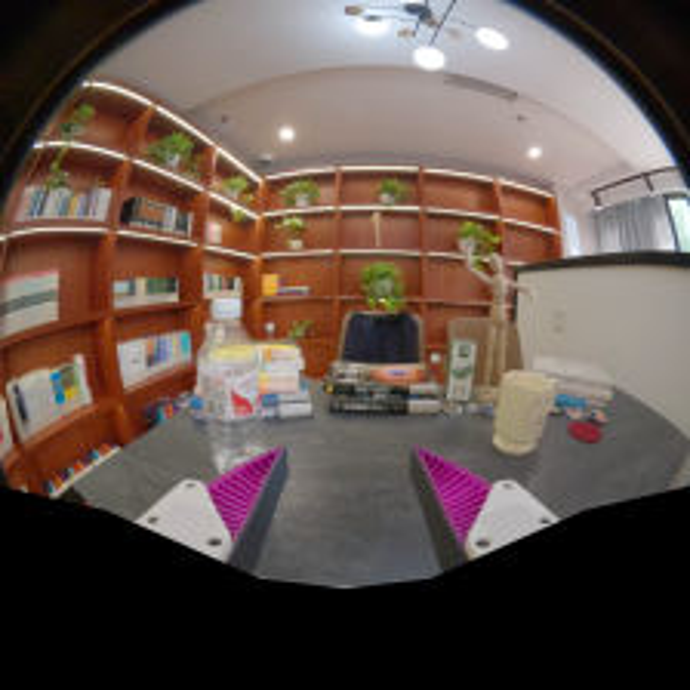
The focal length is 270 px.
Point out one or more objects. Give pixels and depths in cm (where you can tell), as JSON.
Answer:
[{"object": "pale cream cup", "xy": [522, 411], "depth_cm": 31.4}, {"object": "white counter", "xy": [611, 309]}, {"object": "dark grey table", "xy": [346, 463], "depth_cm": 34.8}, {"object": "colourful box", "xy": [281, 371], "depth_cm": 53.8}, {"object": "potted plant", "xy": [383, 288], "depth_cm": 233.3}]

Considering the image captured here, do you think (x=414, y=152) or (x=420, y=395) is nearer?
(x=420, y=395)

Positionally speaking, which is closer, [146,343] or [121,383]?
[121,383]

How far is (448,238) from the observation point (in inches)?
92.71

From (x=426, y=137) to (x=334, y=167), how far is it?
967 mm

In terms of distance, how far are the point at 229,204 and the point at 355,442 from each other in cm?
239.2

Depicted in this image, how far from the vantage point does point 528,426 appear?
0.309 meters

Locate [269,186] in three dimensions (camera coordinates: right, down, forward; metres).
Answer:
(-0.832, -1.717, 2.489)

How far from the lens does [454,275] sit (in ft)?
7.872

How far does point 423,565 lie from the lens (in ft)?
0.554

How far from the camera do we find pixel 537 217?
2.155 m

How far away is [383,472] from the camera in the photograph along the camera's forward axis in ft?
1.065

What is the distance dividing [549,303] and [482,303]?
4.692ft

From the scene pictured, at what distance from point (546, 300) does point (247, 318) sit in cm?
261.3

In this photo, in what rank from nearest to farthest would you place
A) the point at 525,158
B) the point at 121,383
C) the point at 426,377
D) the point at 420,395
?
1. the point at 420,395
2. the point at 426,377
3. the point at 121,383
4. the point at 525,158

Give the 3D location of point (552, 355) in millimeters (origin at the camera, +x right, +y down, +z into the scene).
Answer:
(914, 52, 926)

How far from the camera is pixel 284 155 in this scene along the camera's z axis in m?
2.128

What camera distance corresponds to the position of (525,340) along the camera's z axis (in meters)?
1.197
